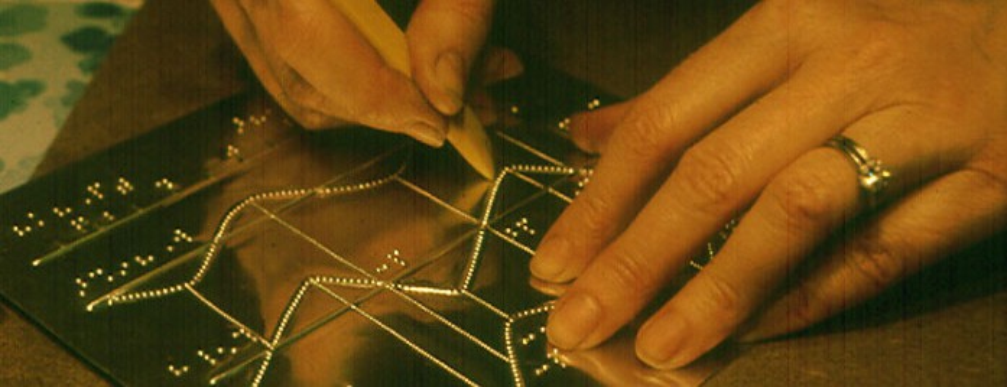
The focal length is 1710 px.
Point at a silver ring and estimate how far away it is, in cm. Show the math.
Pixel: (864, 168)
Edge pixels: (840, 135), (880, 194)
Apparent size = √((880 − 840)² + (194 − 135)²) = 71 px
True size ≈ 1.9 cm
Depth = focal length × true size ÷ apparent size = 1710 × 1.9 ÷ 71 = 45.8 cm
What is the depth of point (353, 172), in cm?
53.8
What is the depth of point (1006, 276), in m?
0.502
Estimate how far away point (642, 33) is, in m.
0.635
